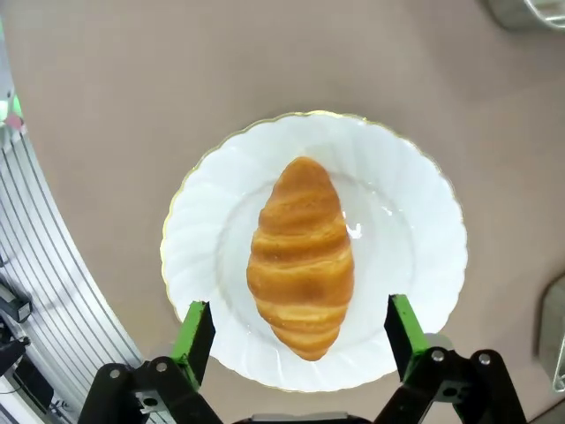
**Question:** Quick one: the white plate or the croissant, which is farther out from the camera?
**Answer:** The white plate

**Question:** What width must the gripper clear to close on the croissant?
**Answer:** 6.4 centimetres

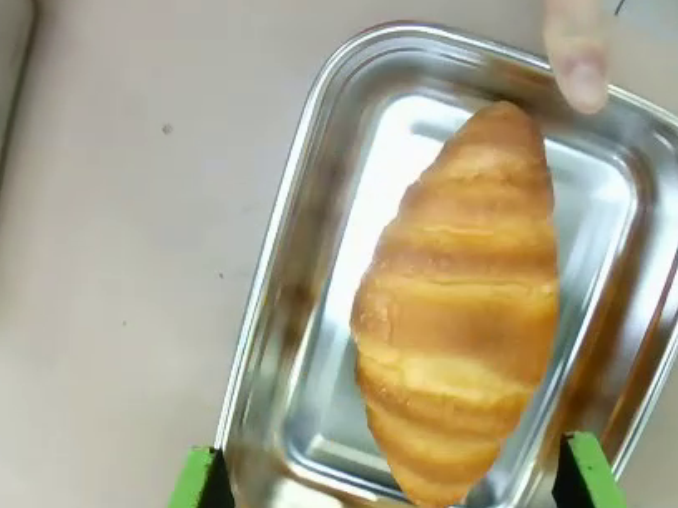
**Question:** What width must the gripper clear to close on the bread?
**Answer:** 6.6 centimetres

